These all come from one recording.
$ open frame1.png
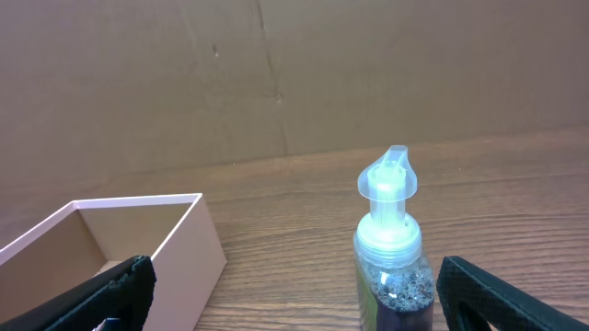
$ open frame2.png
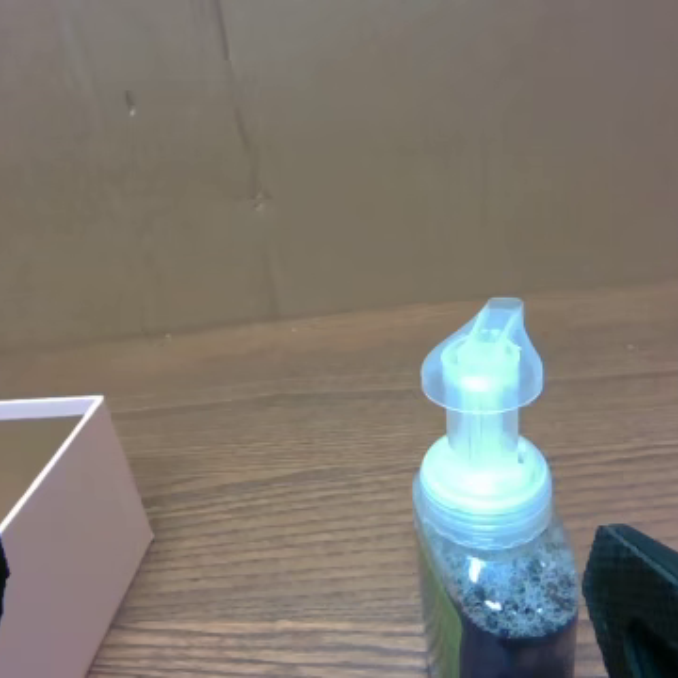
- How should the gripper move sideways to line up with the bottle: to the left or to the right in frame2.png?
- Right
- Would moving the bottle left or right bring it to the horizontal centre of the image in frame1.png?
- Left
